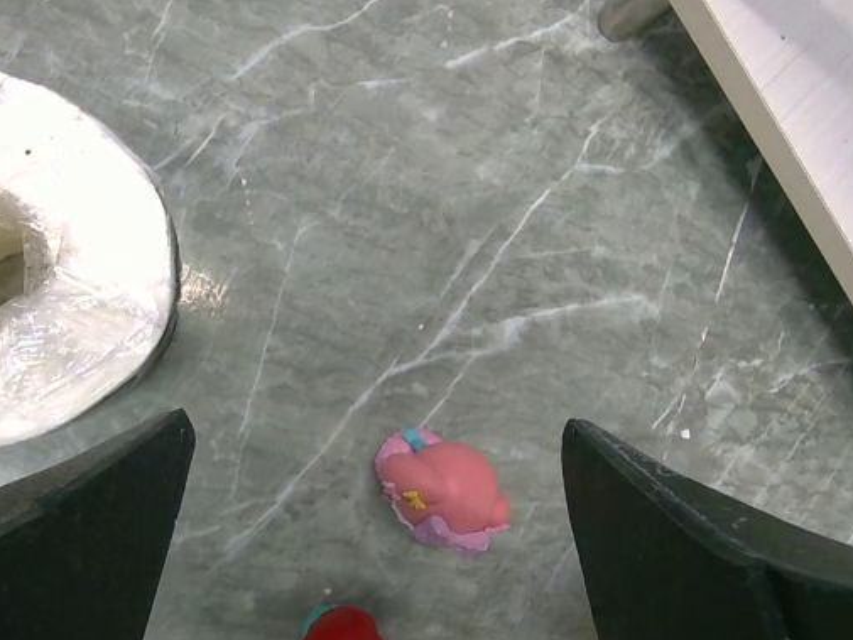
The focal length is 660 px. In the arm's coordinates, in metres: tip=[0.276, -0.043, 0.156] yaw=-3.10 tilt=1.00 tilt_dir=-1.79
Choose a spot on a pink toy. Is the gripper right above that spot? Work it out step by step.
Pink toy: at (441, 487)
Where the gripper would land: (262, 412)
Gap right in the image ≈ 0.059 m
Gap up in the image ≈ -0.026 m
Image right, in the arm's axes = (cos(yaw), sin(yaw)) = (cos(-3.10), sin(-3.10)) = (-0.999, -0.042)
Image up, in the arm's axes = (-sin(yaw), cos(yaw)) = (0.042, -0.999)
Move = gap right * image right + gap up * image up = 0.059 * (-0.999, -0.042) + (-0.026) * (0.042, -0.999) = (-0.060, 0.023) m
Target = tip + move = (0.276, -0.043) + (-0.060, 0.023) = (0.216, -0.020) m
Length of the move = sqrt((-0.060)^2 + 0.023^2) = 0.064 m
Lined up (within 0.02 m)? 0.064 >= 0.02, so no
